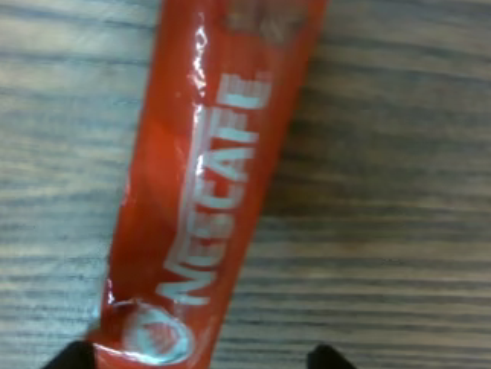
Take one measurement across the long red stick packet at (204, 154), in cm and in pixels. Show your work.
Real size ≈ 2.4 cm
Edge pixels: (138, 140), (272, 169)
Size in the image = √((272 - 138)² + (169 - 140)²) = 137 px
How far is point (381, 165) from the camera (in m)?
0.10
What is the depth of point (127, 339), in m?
0.09
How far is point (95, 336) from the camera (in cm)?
9.4
